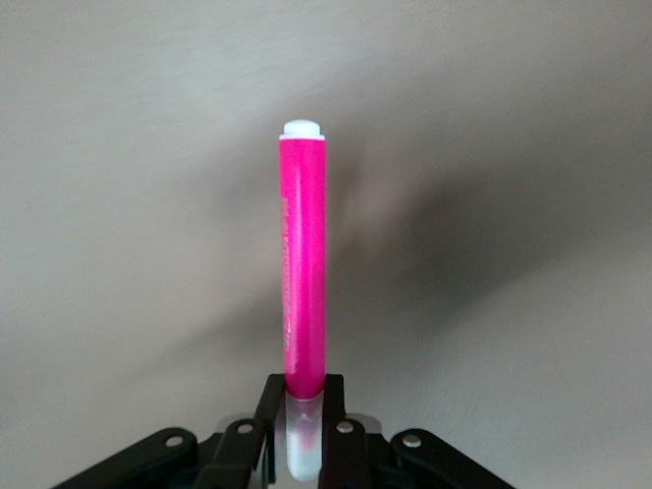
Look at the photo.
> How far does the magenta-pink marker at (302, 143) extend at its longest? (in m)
Looks like 0.095 m.
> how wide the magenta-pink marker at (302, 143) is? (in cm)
About 1.4 cm across.
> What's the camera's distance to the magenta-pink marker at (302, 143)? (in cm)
Around 12.0 cm.
